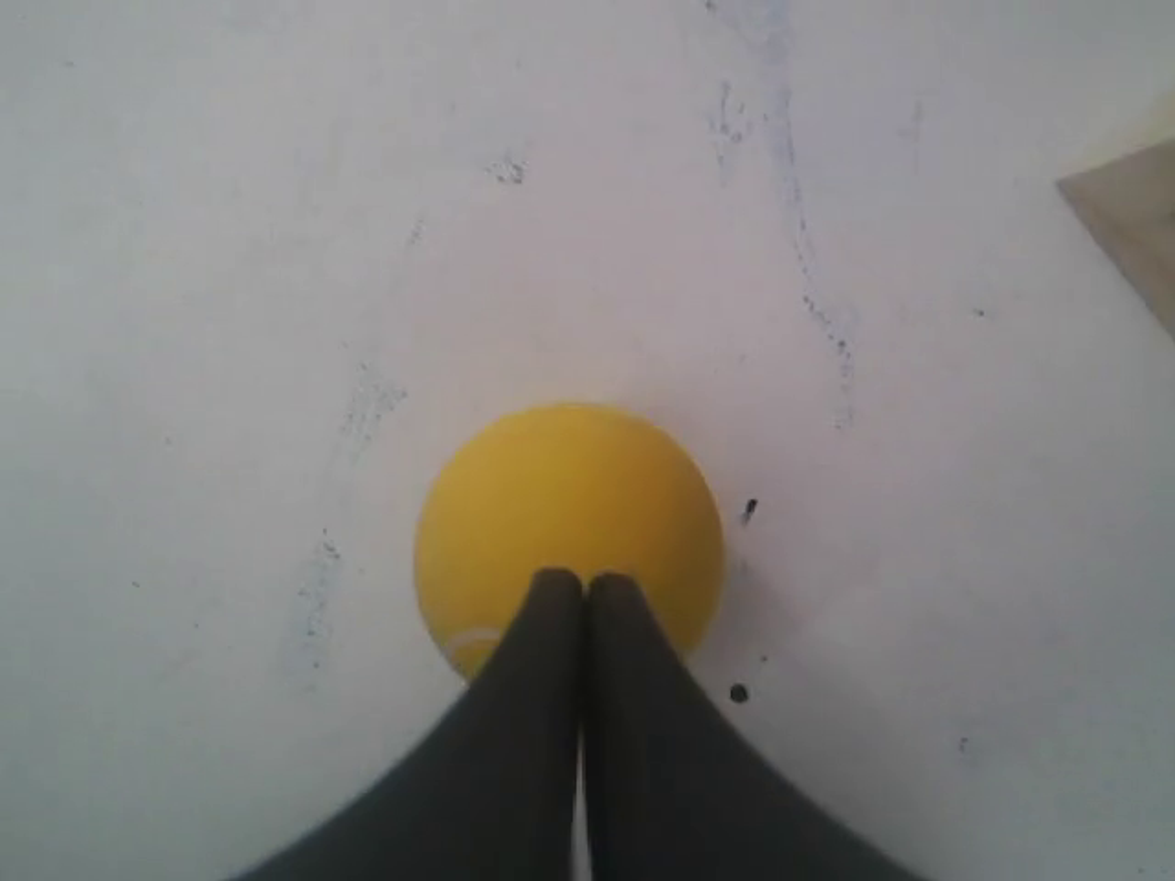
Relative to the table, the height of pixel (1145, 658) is 0.000m.
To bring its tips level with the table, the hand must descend 0.081m.
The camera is 0.199m above the table.
